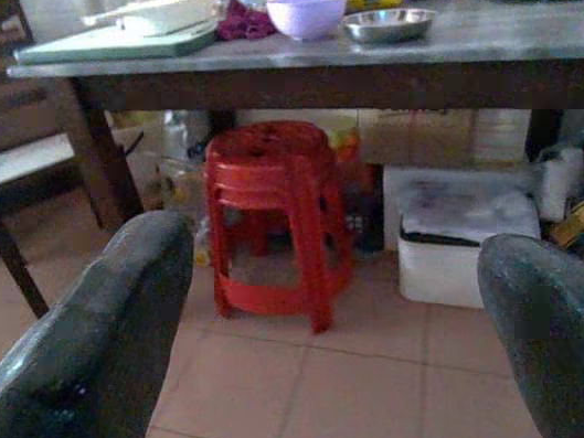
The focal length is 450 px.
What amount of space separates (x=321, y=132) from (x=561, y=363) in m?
1.003

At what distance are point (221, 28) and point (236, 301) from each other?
640 millimetres

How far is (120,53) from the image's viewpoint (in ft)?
2.586

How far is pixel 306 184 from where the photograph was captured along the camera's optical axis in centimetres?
96.3

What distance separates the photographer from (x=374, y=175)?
129.3 cm

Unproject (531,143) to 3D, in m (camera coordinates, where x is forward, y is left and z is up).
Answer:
(1.183, -0.649, 0.203)

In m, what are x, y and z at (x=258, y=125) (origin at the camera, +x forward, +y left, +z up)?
(1.123, 0.082, 0.236)

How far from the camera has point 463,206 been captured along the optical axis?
1.074 metres

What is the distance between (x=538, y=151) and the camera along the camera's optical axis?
1178 millimetres

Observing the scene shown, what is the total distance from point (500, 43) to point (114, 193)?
80.8 centimetres

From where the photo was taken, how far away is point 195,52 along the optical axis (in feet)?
2.530

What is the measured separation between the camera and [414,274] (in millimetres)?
1131

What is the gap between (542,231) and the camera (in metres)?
1.123

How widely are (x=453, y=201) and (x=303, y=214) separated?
39.6cm

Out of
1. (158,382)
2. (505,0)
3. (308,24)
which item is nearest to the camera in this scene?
(158,382)

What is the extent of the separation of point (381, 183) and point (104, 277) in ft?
4.112

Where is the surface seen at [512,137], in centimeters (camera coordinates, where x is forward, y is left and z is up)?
(111.9, -56.5, 20.9)

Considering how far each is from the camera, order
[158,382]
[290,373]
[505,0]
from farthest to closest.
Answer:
[290,373] > [505,0] > [158,382]

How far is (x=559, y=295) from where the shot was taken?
72 mm

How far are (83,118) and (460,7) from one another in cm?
78.5

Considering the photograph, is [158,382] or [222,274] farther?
[222,274]

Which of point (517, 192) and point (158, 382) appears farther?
point (517, 192)
